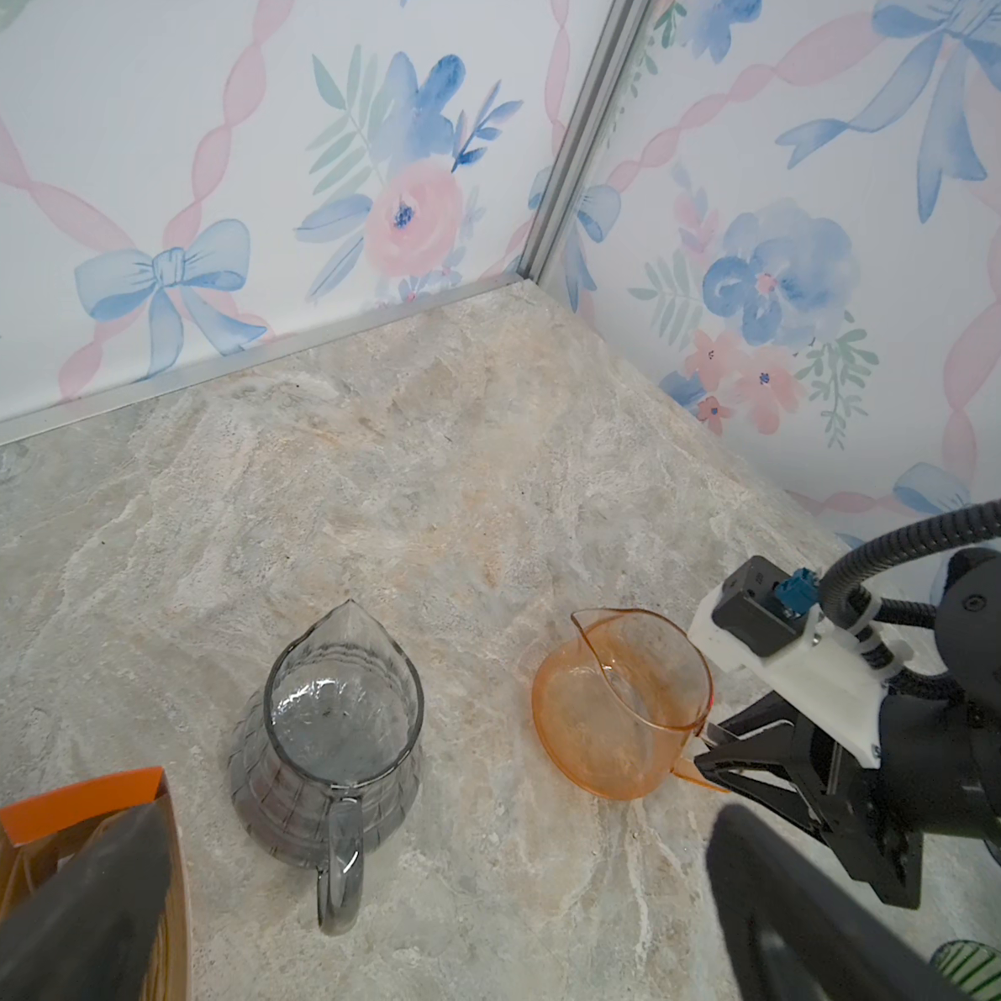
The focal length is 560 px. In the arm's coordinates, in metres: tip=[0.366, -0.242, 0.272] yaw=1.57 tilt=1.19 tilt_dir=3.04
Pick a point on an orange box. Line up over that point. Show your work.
Orange box: at (40, 830)
Where the gripper would land: (317, 969)
Error right in the image: about -0.110 m
Error up in the image: about 0.029 m
Image right, in the arm's axes = (cos(yaw), sin(yaw)) = (cos(1.57), sin(1.57)) = (0.001, 1.000)
Image up, in the arm's axes = (-sin(yaw), cos(yaw)) = (-1.000, 0.001)
Move = error right * image right + error up * image up = -0.110 * (0.001, 1.000) + 0.029 * (-1.000, 0.001) = (-0.029, -0.110) m
Goal = tip + move = (0.366, -0.242) + (-0.029, -0.110) = (0.337, -0.352) m
Length of the move = sqrt((-0.029)^2 + (-0.110)^2) = 0.114 m
Lined up before the move (within 0.02 m)? 0.114 >= 0.02, so no
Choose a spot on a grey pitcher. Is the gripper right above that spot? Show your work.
Grey pitcher: at (303, 806)
Where the gripper would land: (317, 969)
Error right in the image: about -0.019 m
Error up in the image: about 0.054 m
Image right, in the arm's axes = (cos(yaw), sin(yaw)) = (cos(1.57), sin(1.57)) = (0.001, 1.000)
Image up, in the arm's axes = (-sin(yaw), cos(yaw)) = (-1.000, 0.001)
Move = error right * image right + error up * image up = -0.019 * (0.001, 1.000) + 0.054 * (-1.000, 0.001) = (-0.054, -0.019) m
Goal = tip + move = (0.366, -0.242) + (-0.054, -0.019) = (0.312, -0.261) m
Length of the move = sqrt((-0.054)^2 + (-0.019)^2) = 0.057 m
Lined up (within 0.02 m)? 0.057 >= 0.02, so no
